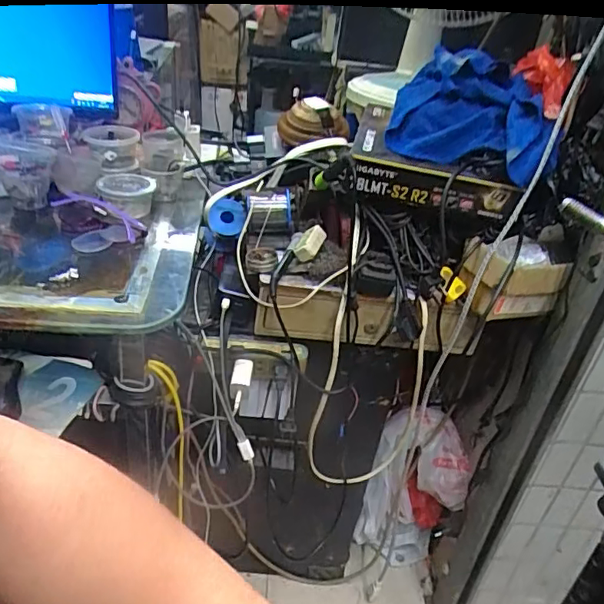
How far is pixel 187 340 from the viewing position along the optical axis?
0.767 m

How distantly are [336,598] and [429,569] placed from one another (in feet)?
0.760

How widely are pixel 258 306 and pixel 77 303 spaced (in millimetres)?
253

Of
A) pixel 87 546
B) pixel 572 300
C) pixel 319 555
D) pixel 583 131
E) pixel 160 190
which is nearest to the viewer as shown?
pixel 87 546

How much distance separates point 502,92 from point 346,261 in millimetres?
310

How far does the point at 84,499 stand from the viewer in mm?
315

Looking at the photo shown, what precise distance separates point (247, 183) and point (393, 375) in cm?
37.5

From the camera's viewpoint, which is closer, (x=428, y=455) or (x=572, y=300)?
(x=572, y=300)

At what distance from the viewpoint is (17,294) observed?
1.904 feet

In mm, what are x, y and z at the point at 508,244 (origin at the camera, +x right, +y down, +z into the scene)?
(275, -76, 726)

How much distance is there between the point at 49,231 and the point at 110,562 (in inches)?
23.36

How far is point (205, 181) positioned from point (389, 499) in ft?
2.405

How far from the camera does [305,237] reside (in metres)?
0.772

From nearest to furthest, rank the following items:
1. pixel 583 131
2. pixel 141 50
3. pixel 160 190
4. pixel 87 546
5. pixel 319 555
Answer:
pixel 87 546, pixel 583 131, pixel 160 190, pixel 141 50, pixel 319 555

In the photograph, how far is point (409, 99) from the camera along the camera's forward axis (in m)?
0.693

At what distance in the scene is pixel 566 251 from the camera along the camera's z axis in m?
0.770

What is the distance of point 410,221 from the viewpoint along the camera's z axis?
770 millimetres

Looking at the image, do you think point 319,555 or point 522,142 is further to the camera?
point 319,555

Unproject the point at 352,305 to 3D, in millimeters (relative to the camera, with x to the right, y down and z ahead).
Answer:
(68, 5, 735)

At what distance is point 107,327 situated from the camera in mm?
552

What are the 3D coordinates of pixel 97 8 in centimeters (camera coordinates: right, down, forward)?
(-24.9, -35.8, 66.6)

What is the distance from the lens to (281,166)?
0.832 metres

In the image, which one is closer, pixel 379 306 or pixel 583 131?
pixel 583 131
